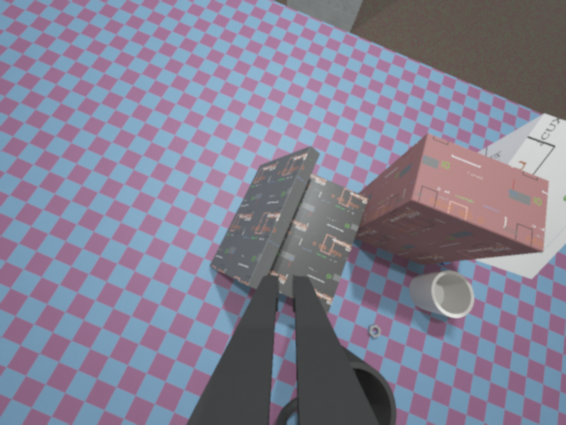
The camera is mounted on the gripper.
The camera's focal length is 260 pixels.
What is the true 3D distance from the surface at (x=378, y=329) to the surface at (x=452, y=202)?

18.5 cm

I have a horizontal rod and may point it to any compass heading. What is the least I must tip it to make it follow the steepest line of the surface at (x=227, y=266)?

60 deg

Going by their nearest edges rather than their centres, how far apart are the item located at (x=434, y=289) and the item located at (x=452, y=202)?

0.9 cm

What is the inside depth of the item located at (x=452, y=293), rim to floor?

4.0 cm

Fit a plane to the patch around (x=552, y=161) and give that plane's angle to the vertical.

49 deg

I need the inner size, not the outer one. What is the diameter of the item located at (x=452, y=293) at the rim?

4.3 cm

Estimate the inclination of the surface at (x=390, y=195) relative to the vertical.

0 deg

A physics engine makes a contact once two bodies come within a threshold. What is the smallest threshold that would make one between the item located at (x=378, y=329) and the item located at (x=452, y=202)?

9.1 cm

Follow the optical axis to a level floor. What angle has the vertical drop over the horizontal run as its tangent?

74 deg

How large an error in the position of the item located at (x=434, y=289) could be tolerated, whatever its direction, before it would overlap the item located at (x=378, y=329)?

5.7 cm

